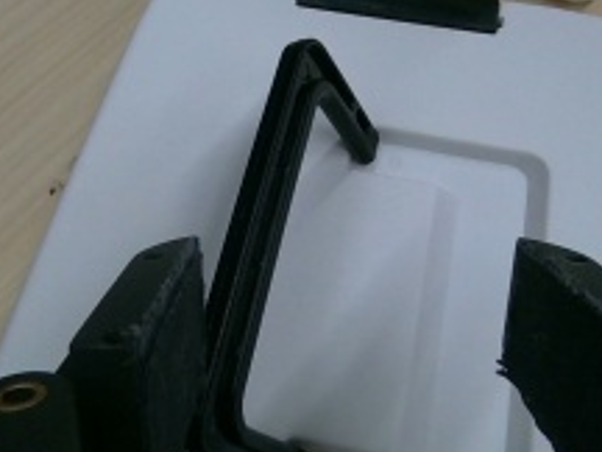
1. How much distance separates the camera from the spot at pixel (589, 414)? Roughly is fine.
The depth is 3 inches.
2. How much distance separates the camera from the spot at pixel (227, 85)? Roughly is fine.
The depth is 8 inches.
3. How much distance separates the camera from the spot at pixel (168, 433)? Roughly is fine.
The depth is 3 inches.
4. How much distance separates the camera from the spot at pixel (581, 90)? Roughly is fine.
The depth is 8 inches.
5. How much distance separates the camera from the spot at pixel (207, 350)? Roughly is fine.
The depth is 4 inches.
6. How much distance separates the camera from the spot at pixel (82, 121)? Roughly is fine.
The depth is 9 inches.
